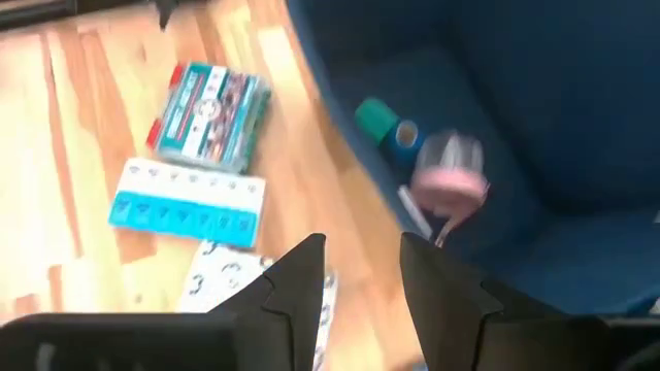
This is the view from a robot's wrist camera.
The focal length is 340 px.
**Would a sideways shift to the camera's left take the gripper away from or toward the pink round disc?**
away from

**After applying np.flipud to the image, which would appear higher, the pink round disc or the teal roll?**
the pink round disc

**To bring the pink round disc within the gripper's grasp, should the gripper travel toward the camera image's right side?**
yes

